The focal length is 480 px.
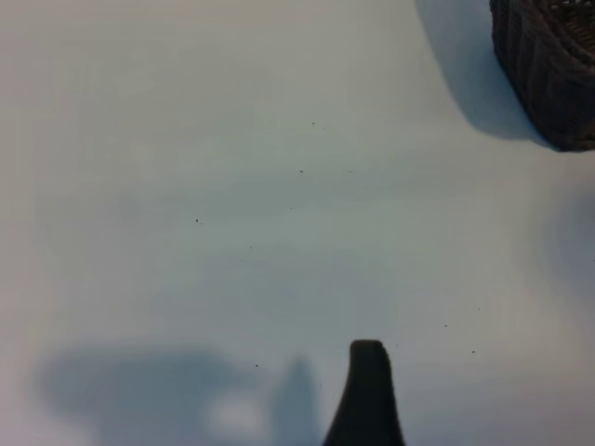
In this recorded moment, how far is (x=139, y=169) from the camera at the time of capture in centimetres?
32.1

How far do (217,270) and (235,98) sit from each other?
13.6 cm

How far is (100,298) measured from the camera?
27.7 centimetres

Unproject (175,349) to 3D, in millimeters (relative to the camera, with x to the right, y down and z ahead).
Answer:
(-70, 76, 264)

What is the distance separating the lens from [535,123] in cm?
34.6

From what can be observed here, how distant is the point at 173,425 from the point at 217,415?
0.022m

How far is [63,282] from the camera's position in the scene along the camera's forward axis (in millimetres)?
281

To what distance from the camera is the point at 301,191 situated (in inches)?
12.44

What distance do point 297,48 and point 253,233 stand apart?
166 millimetres

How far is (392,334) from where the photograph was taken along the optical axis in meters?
0.272

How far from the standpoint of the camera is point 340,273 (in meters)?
0.289

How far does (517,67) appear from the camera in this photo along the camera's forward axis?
1.129 feet

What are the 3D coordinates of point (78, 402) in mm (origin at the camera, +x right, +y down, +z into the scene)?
(-116, 99, 250)

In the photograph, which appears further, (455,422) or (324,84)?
(324,84)

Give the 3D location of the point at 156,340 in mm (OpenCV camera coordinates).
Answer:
(-81, 72, 266)

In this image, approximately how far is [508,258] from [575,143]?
0.105 metres

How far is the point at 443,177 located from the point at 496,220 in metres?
0.044

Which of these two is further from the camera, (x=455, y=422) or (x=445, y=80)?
(x=445, y=80)

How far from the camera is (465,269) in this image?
0.962 ft

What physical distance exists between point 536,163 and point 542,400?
15.9 cm
